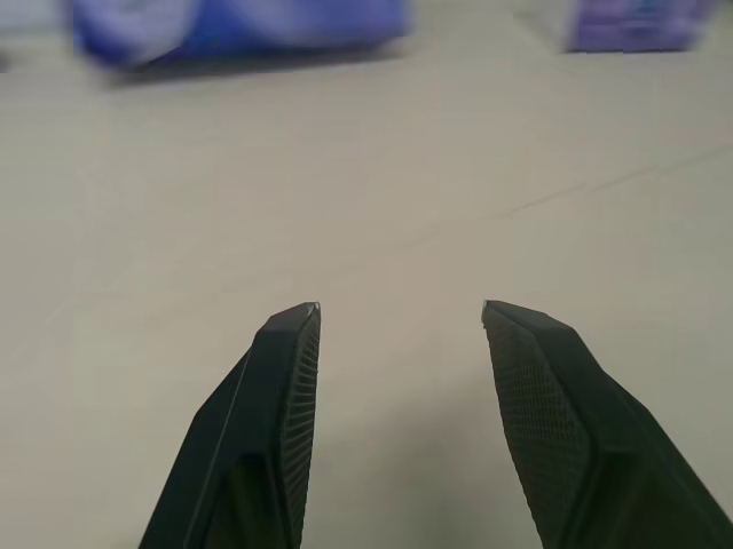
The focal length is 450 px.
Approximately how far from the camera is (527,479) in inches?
3.09

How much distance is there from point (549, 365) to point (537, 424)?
1.1cm

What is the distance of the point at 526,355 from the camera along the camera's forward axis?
0.078 m

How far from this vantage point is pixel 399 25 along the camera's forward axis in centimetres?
35.5

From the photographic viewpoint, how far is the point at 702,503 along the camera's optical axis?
56 millimetres

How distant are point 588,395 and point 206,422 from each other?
0.181 ft

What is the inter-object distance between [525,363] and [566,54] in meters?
0.415

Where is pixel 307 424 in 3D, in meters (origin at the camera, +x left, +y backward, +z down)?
(0.010, -0.077, 0.025)

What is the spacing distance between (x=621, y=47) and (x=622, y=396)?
0.443 meters

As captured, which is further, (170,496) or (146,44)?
(146,44)

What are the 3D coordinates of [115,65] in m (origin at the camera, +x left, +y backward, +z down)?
(0.178, -0.316, -0.151)

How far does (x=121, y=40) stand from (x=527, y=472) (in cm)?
35.7

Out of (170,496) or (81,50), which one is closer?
(170,496)

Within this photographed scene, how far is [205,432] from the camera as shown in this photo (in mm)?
64

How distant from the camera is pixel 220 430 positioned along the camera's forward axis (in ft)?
0.208

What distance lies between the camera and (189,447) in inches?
2.45

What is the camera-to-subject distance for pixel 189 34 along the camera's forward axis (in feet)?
1.034

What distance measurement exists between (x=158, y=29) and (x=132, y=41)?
0.065 ft

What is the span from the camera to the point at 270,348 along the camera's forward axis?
7.5cm

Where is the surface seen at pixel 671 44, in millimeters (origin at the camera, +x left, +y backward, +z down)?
(-274, -400, -211)
